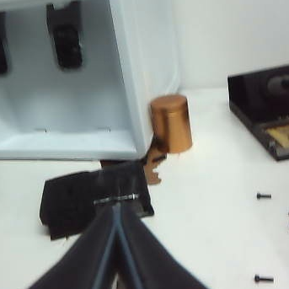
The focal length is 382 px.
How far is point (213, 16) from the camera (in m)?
0.597
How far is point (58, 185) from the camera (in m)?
0.401
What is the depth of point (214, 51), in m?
0.621
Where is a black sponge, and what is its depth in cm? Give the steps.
Position in the image: (88, 200)
Opposite edges: (40, 212), (147, 187)
Size in the image = sqrt((147 - 40)**2 + (212 - 187)**2) = 110 px
True size ~ 10.6 cm
Depth = focal length * true size / size in the image = 382 * 10.6 / 110 = 36.8 cm
